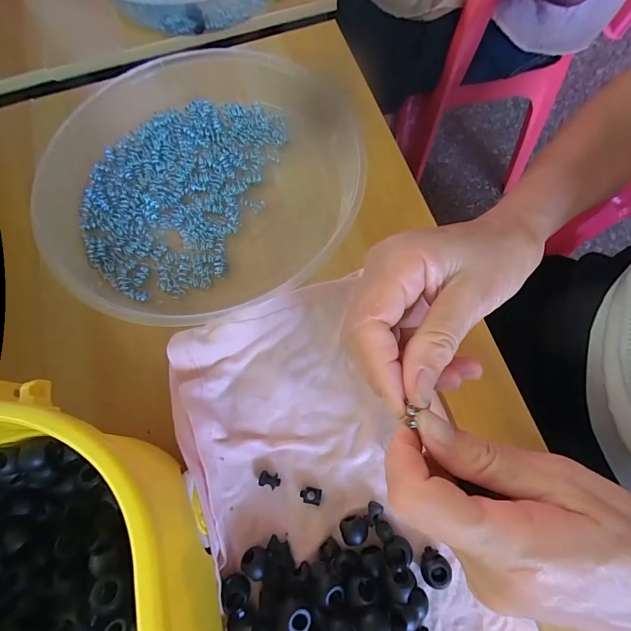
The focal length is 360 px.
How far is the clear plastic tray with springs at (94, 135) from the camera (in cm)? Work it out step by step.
Edges: (31, 190), (364, 190)
Physical size ≈ 26.0 cm
Apparent size = 364 - 31 = 333 px
Depth = focal length × physical size / apparent size = 360 × 26.0 / 333 = 28.1 cm
